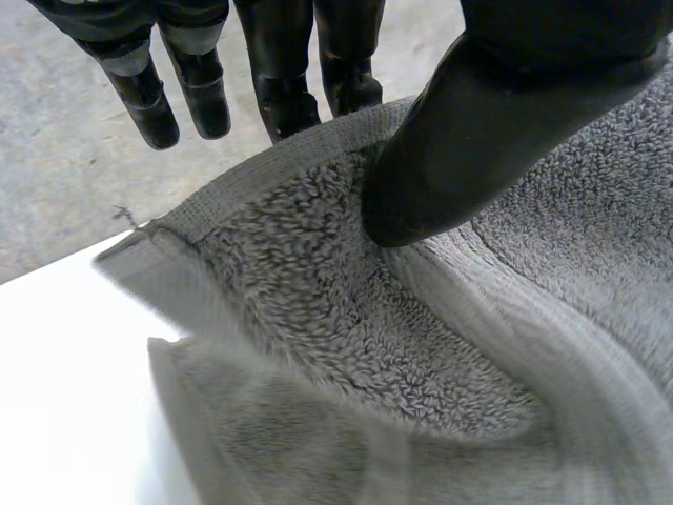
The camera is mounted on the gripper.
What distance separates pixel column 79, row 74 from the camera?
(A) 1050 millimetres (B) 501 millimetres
B
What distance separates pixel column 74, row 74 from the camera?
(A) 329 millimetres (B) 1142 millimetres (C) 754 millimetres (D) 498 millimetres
D
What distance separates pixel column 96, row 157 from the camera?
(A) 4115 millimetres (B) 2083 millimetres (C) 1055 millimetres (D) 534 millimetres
D
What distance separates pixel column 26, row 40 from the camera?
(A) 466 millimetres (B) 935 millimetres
A
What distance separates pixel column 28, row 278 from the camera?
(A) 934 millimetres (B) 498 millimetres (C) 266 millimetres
B
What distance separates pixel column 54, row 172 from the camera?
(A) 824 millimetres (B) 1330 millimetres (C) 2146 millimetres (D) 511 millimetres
D
